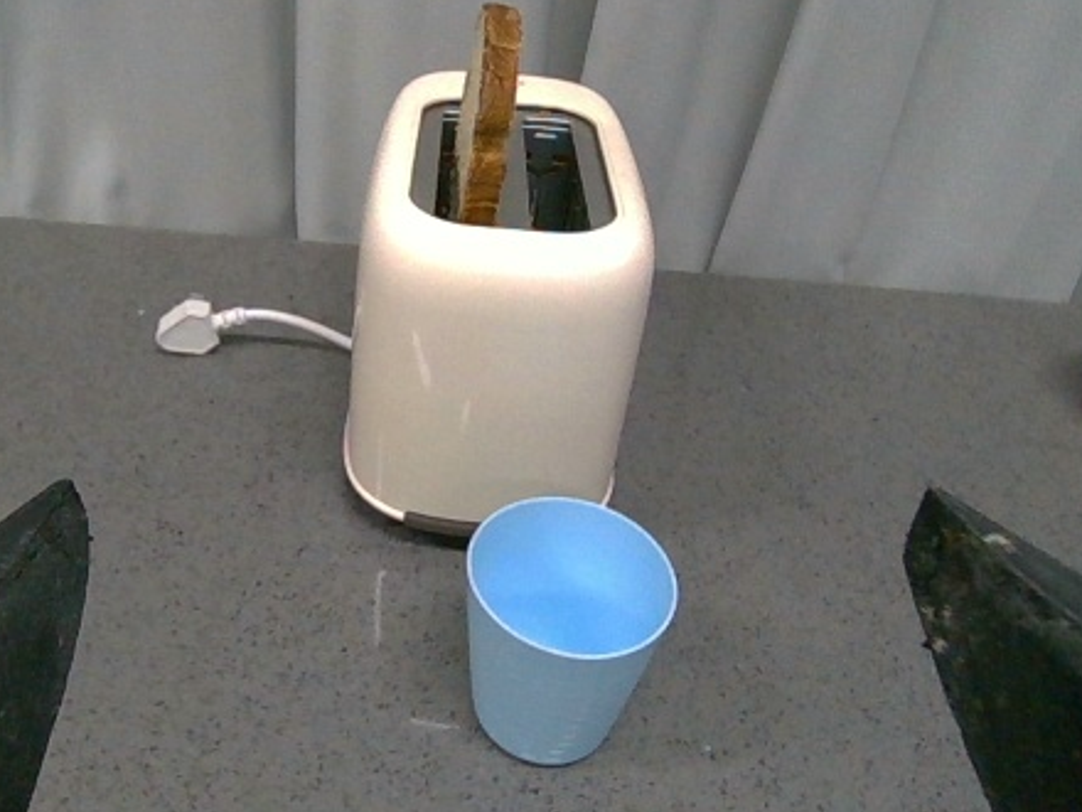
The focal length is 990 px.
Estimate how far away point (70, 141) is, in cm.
71.8
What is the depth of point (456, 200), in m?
0.444
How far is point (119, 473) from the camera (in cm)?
51.3
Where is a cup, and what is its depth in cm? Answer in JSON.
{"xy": [574, 594], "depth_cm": 41.3}
